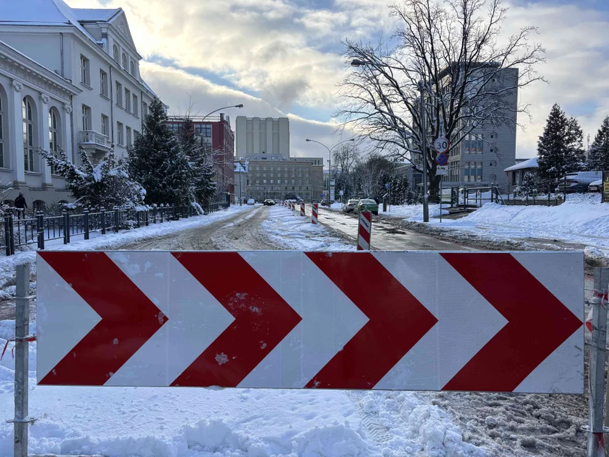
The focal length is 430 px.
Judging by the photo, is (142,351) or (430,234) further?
(430,234)

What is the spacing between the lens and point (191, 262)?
2.73m

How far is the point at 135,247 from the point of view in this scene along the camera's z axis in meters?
14.8

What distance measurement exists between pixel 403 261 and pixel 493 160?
258 feet

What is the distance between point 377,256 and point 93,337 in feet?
6.19

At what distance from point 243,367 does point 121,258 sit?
1.05 m

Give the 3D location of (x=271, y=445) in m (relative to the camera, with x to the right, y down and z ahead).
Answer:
(-0.22, 1.43, 2.83)

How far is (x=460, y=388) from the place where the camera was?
2.72 metres

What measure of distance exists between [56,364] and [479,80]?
38.1m

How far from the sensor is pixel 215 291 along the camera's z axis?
2.74 metres

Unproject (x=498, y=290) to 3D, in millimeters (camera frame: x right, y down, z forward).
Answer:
(1214, 387, 2689)

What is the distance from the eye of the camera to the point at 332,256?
2.71 m

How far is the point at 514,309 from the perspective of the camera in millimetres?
2693

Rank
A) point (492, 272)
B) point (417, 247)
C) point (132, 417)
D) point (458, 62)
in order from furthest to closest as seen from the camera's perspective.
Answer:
point (458, 62) > point (417, 247) > point (132, 417) > point (492, 272)

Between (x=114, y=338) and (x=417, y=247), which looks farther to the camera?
(x=417, y=247)

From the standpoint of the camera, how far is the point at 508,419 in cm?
325

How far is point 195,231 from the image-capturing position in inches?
837

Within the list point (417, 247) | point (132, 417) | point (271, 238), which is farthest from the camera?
point (271, 238)

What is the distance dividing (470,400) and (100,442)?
2.84 meters

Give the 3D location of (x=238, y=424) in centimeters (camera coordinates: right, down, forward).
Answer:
(-48, 141, 309)

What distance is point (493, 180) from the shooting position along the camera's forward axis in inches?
2894

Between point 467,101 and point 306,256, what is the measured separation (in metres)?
31.8

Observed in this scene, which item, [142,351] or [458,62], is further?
[458,62]
